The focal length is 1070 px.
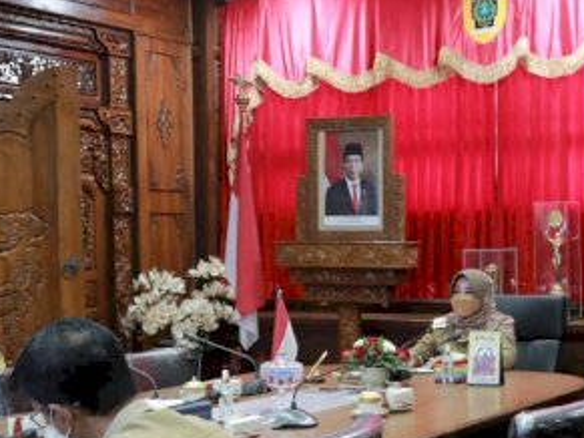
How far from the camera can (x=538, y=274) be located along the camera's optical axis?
238 inches

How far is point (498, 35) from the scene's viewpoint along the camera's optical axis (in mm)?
6216

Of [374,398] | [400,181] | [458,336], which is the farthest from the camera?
[400,181]

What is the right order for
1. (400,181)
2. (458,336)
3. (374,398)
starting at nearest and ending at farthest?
1. (374,398)
2. (458,336)
3. (400,181)

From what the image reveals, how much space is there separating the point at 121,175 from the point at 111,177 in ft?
0.23

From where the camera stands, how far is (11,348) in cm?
577

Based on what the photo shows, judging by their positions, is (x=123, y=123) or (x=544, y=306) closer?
(x=544, y=306)

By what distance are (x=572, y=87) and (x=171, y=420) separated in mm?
4539

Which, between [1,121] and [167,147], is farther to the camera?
[167,147]

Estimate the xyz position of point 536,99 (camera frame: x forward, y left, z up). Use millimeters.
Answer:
(6108, -1425, 701)

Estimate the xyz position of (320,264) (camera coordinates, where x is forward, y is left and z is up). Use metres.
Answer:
(6.39, -0.17, -0.27)

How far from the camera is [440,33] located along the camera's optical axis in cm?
644

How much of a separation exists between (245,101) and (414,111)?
1.14 meters

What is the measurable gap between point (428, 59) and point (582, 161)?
3.86ft

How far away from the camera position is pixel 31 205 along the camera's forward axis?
583 cm

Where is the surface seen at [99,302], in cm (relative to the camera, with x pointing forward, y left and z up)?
(675, 115, -51)

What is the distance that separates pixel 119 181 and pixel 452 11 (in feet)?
7.51

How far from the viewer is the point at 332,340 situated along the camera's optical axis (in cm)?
662

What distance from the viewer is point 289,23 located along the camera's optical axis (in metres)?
7.00

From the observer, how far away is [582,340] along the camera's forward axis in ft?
18.1

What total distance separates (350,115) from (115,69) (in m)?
1.45

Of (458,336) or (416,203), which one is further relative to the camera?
(416,203)

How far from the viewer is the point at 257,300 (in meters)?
6.95
